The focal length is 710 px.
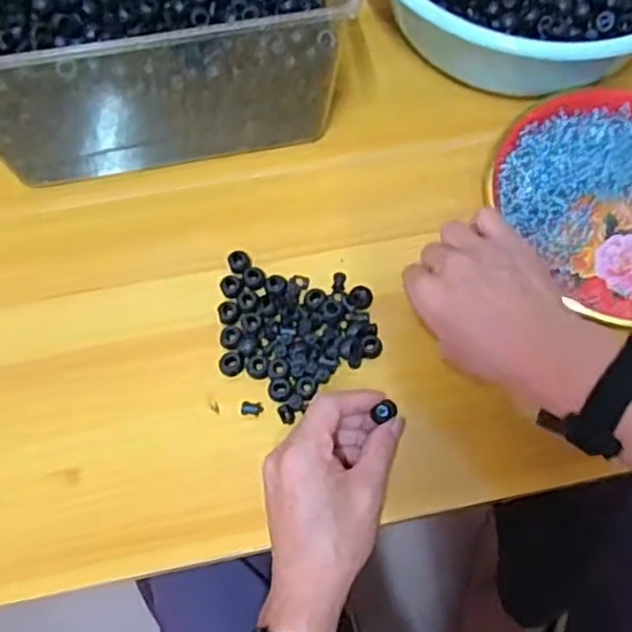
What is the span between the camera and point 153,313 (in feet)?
1.754

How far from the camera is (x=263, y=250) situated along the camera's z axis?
56.1cm

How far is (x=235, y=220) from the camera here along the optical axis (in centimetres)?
57.4

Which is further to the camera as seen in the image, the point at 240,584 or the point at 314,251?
the point at 314,251

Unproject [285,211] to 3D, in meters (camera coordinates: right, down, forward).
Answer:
(-0.024, -0.082, 0.580)

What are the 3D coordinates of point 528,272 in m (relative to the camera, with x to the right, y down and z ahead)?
(0.133, -0.026, 0.440)

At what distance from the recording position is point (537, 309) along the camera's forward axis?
1.413ft

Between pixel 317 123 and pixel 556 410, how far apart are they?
12.07 inches

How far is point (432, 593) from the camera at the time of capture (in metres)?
0.867

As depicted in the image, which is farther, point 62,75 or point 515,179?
point 515,179

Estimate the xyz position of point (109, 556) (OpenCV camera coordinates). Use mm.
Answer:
(-144, 170, 489)

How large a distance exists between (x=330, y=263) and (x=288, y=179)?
90 millimetres

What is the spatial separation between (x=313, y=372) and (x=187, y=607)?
0.200m

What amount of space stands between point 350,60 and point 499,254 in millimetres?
276

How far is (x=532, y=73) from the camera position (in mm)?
604

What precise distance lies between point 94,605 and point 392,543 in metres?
0.428

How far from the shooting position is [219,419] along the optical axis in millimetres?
507

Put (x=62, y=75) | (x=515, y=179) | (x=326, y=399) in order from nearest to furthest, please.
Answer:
(x=326, y=399), (x=62, y=75), (x=515, y=179)

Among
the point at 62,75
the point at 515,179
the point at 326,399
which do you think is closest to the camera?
the point at 326,399

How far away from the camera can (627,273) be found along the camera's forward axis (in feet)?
1.778

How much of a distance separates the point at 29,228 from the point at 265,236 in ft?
0.599

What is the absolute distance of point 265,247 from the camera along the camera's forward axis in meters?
0.563

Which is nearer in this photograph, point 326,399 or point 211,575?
point 326,399
